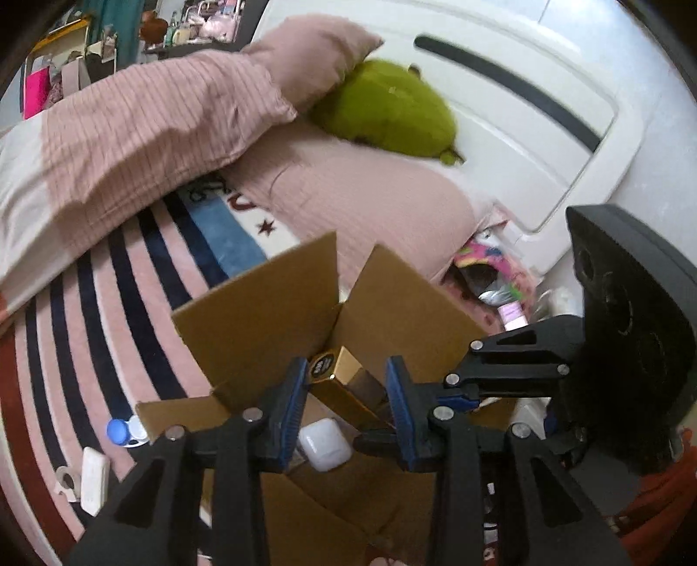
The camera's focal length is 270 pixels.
Q1. Can you measure the white rounded plastic earbud-style case near [325, 444] to point [207, 372] in inches?
A1. 5.5

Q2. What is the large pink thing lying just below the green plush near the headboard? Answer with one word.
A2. Pillow

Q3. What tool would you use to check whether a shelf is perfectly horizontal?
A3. A spirit level

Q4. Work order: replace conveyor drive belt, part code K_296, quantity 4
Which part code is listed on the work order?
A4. K_296

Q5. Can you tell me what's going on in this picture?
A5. A black gripper with blue pads holds a small gold box over an open cardboard box on a bed with a striped cover.

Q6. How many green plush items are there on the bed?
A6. There is one green plush item.

Q7. Judging from the image, how far is point [265, 158] from the open brown cardboard box near [270, 314] in inches?
A7. 15.0

